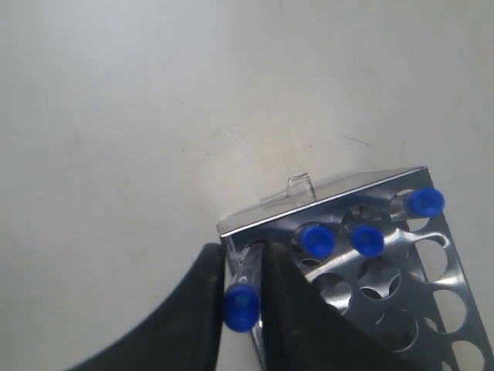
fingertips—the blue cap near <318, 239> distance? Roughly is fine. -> 4cm.
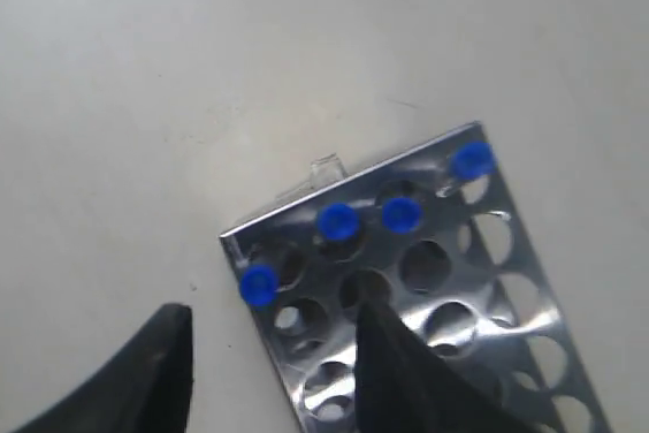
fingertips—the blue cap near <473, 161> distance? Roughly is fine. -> 10cm.
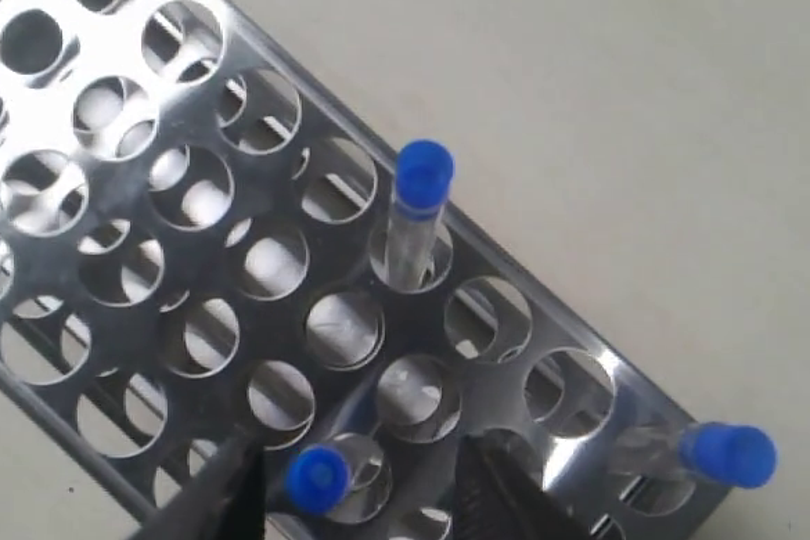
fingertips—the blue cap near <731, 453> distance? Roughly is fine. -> 7cm.
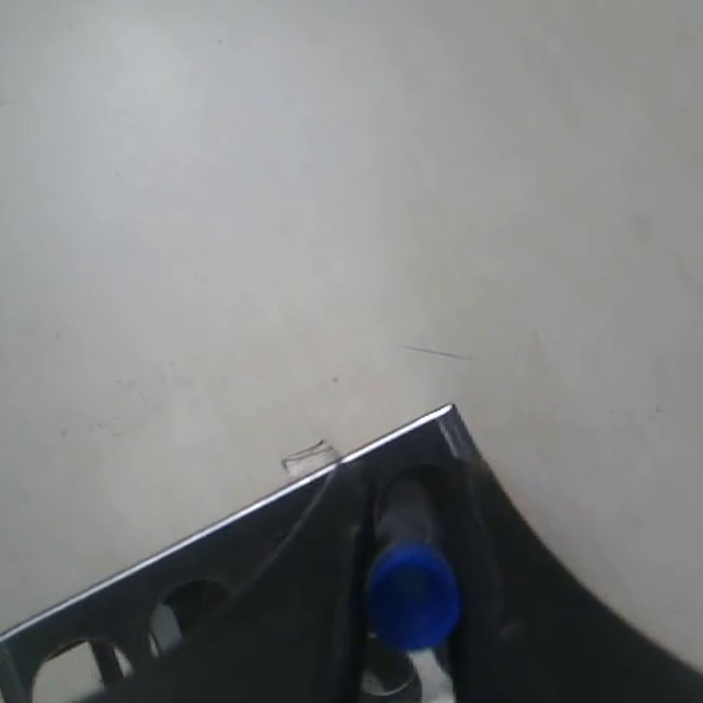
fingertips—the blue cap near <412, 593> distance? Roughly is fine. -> 3cm.
